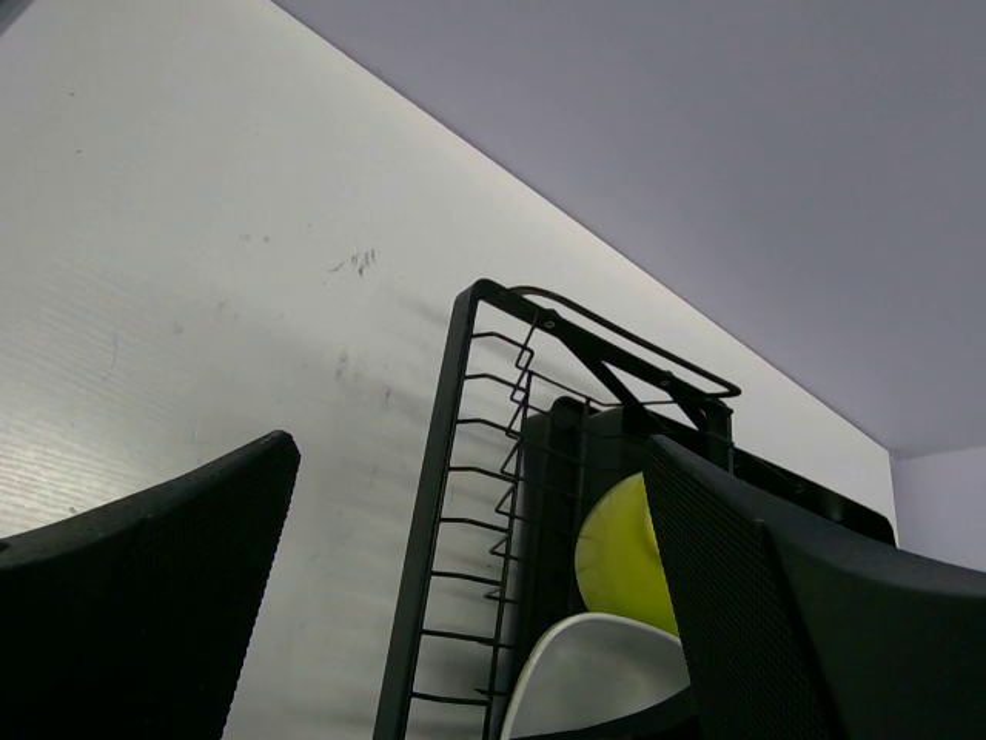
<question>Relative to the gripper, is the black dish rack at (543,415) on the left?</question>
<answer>no</answer>
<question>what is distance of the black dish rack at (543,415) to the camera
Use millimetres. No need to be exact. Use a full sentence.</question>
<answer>Along the camera's viewing axis, the black dish rack at (543,415) is 484 millimeters out.</answer>
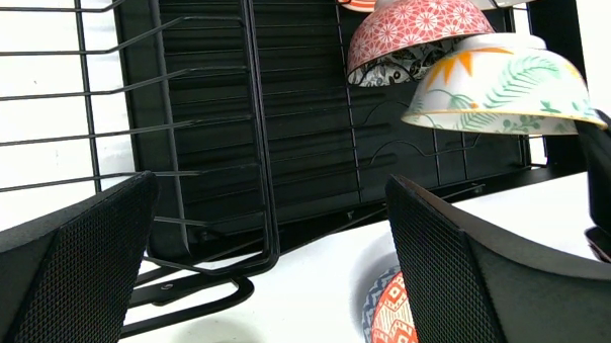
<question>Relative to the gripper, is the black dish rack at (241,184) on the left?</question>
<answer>yes</answer>
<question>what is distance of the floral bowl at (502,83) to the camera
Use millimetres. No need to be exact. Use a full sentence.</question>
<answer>Along the camera's viewing axis, the floral bowl at (502,83) is 219 millimeters out.</answer>
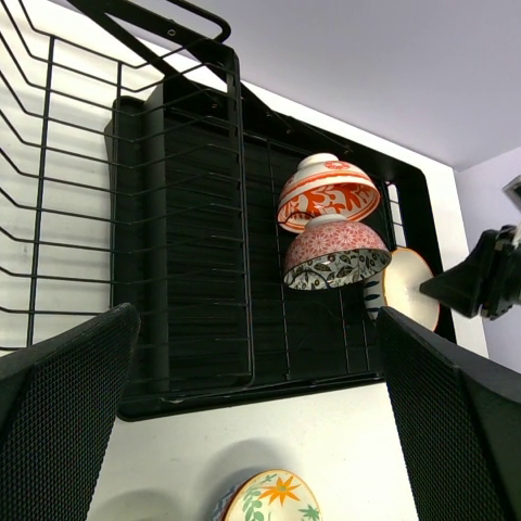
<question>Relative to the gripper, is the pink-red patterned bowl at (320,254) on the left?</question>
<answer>no</answer>
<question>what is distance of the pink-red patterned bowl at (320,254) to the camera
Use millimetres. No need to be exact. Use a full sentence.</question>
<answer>Along the camera's viewing axis, the pink-red patterned bowl at (320,254) is 405 millimeters out.</answer>
